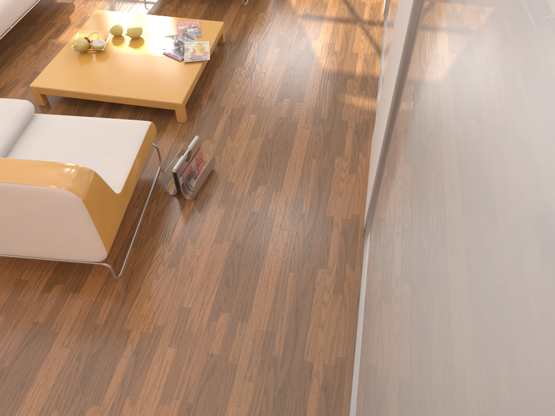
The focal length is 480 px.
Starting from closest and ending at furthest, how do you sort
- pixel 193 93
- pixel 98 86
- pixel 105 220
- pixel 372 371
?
pixel 372 371
pixel 105 220
pixel 98 86
pixel 193 93

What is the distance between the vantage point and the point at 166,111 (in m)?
3.09

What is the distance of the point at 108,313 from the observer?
7.06 ft

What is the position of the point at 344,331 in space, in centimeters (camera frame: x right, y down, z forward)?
(29, 54, 209)

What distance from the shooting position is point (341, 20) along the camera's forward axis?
3860 mm

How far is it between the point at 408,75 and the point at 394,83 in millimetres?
297

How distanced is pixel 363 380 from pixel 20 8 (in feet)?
11.7

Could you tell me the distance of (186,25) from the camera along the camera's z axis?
3.50 m

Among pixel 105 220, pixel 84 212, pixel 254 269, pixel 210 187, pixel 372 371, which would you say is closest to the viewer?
pixel 372 371

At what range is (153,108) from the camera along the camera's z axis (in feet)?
10.2

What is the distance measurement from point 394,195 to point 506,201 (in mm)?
995

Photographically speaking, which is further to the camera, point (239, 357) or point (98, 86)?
point (98, 86)

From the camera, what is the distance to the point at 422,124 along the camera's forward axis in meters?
1.12

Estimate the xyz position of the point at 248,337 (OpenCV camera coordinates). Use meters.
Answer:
(-0.13, 0.56, 2.08)

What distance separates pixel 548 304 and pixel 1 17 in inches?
155

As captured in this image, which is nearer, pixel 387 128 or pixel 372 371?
pixel 372 371

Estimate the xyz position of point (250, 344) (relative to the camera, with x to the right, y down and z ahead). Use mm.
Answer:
(-115, 583, 2057)

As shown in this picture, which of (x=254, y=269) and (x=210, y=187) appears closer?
(x=254, y=269)

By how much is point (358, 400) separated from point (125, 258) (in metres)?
1.28

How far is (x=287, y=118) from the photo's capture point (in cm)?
305

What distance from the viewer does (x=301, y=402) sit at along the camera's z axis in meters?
1.90

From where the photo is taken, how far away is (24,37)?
12.1 feet

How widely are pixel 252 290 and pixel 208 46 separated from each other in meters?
1.86
